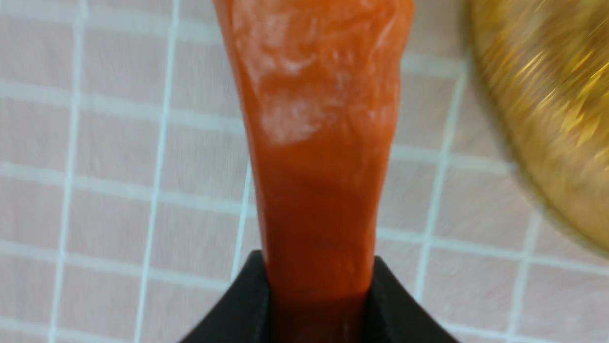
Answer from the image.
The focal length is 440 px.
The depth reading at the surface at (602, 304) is 20.1 centimetres.
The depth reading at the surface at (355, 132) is 8.0 centimetres.
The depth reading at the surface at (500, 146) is 19.3 centimetres.
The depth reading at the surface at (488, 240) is 20.1 centimetres.
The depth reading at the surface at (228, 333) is 7.8 centimetres.
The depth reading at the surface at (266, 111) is 8.0 centimetres.
